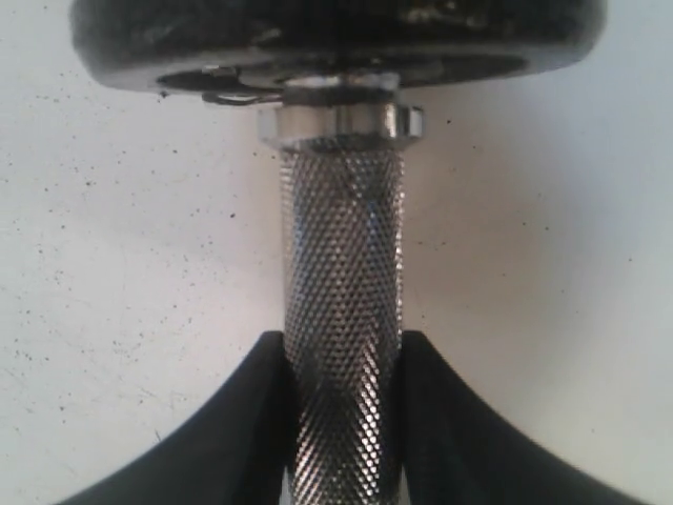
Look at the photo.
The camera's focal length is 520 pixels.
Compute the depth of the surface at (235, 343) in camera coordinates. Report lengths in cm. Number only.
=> 16
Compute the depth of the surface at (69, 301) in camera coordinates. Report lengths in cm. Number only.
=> 15
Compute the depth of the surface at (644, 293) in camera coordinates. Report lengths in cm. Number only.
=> 16
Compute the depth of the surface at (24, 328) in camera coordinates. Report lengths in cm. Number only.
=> 16
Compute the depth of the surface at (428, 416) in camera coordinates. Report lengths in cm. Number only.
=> 8
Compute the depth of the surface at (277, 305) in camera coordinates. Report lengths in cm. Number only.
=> 16
